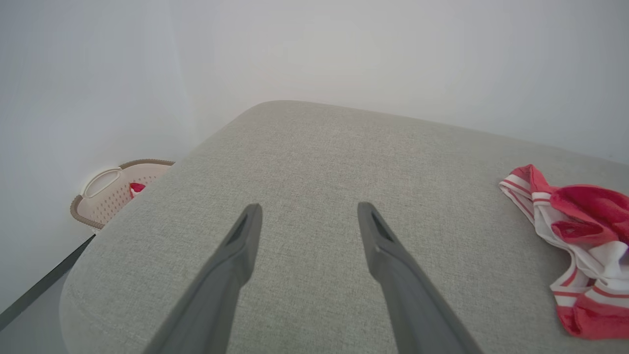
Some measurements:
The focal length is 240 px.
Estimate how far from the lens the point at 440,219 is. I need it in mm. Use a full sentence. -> The distance between the lens and the point at 440,219 is 253 millimeters.
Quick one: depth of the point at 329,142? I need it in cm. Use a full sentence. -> From the lens, the point at 329,142 is about 36.7 centimeters away.
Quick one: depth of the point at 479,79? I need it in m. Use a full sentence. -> The depth of the point at 479,79 is 0.567 meters.
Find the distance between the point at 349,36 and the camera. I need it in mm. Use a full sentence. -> In this image, the depth of the point at 349,36 is roughly 584 millimeters.
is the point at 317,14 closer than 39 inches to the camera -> yes
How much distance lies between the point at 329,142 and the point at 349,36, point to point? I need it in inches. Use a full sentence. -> The actual distance between the point at 329,142 and the point at 349,36 is close to 14.3 inches.
